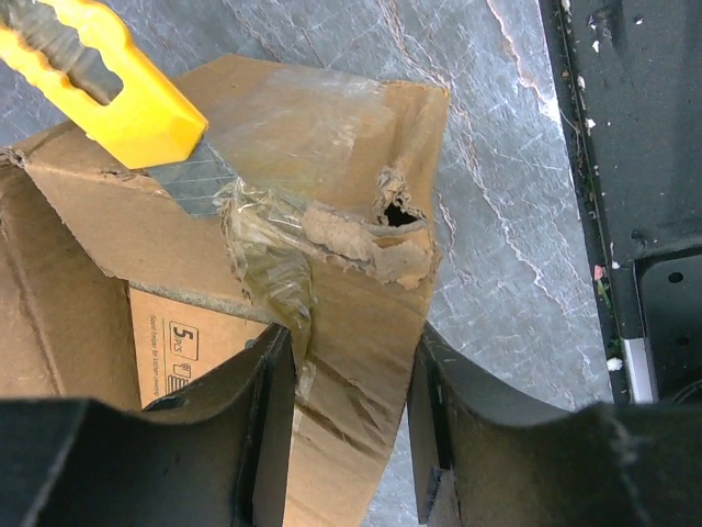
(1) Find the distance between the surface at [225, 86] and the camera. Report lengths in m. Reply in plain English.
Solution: The surface at [225, 86] lies at roughly 0.155 m from the camera.
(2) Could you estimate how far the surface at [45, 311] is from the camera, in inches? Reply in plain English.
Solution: The distance from the camera to the surface at [45, 311] is 5.5 in.
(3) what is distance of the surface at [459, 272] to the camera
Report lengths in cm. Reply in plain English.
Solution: Relative to the camera, the surface at [459, 272] sits at a depth of 25.0 cm.
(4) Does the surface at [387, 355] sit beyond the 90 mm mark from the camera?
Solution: Yes.
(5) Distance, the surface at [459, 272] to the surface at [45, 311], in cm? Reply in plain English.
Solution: Measured in 3D, the distance from the surface at [459, 272] to the surface at [45, 311] is 19.6 cm.
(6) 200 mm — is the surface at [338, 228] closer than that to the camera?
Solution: Yes.
